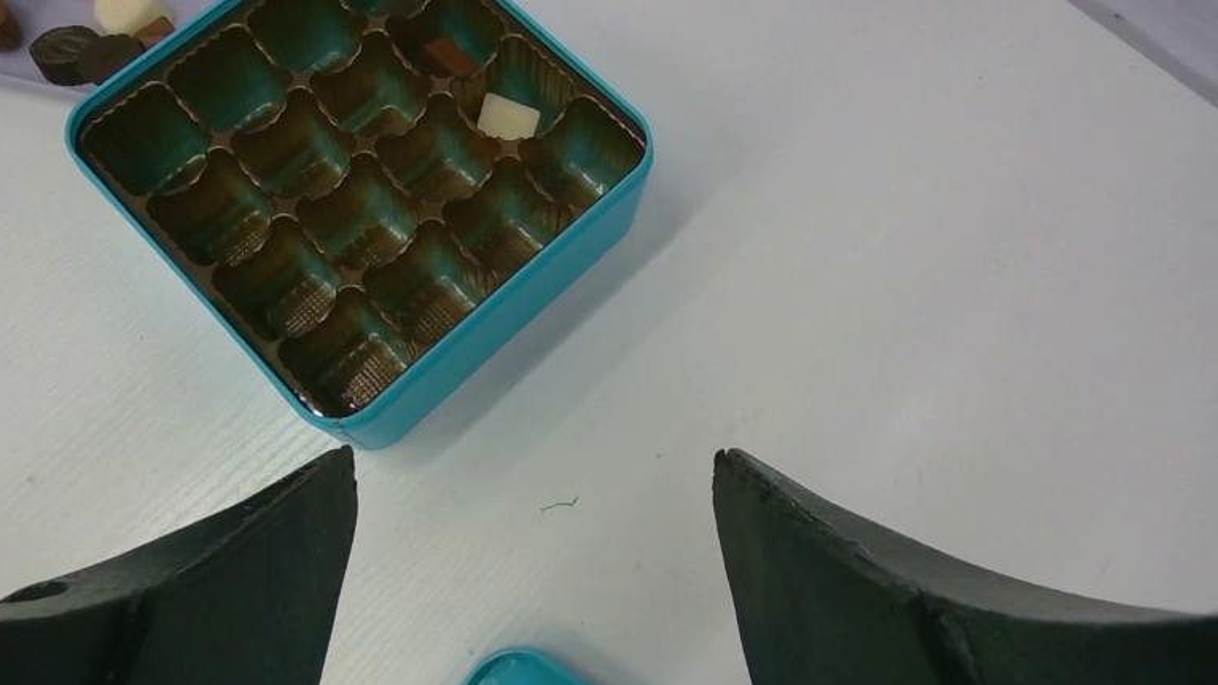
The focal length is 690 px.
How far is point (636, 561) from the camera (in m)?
0.299
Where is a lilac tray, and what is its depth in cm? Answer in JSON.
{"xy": [0, 64], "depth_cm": 34.4}
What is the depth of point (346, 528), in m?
0.140
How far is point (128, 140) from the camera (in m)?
0.296
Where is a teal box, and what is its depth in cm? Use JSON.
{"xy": [371, 230], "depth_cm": 32.5}
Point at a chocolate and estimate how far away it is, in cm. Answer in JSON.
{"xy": [104, 56], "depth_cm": 32.4}
